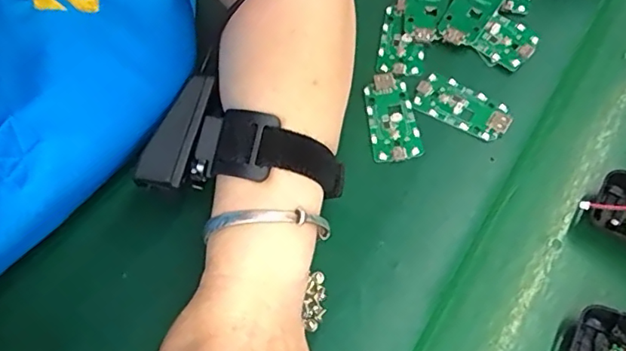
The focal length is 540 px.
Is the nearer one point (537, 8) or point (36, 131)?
point (36, 131)

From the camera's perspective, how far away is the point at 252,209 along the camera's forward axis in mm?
265

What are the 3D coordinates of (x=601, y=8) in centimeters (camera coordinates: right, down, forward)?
(21.4, -12.4, 39.7)

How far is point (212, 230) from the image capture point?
27.4 cm

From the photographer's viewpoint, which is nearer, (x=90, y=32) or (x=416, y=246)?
(x=90, y=32)

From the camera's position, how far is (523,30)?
14.66 inches

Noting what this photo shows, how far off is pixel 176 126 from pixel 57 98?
0.061m

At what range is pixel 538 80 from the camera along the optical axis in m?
0.372

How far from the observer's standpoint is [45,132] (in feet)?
0.891

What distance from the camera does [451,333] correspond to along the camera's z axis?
313 mm

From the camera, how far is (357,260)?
0.325 m

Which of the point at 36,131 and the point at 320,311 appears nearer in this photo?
the point at 36,131

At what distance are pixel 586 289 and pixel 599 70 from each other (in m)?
0.156

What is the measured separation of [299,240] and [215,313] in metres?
0.054

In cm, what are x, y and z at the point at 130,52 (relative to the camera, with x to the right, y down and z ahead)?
(-9.0, -6.1, 26.6)

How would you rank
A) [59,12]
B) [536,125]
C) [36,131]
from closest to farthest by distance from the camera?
[59,12] < [36,131] < [536,125]

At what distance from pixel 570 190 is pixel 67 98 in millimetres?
300

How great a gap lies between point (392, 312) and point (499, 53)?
19.3cm

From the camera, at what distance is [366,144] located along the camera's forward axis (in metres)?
0.359

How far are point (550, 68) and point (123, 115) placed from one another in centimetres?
28.5

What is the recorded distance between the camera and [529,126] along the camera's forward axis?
36.0 centimetres

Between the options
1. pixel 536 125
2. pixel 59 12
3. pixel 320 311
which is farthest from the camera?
pixel 536 125

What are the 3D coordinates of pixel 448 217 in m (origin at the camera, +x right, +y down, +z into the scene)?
(0.085, 0.026, 0.337)
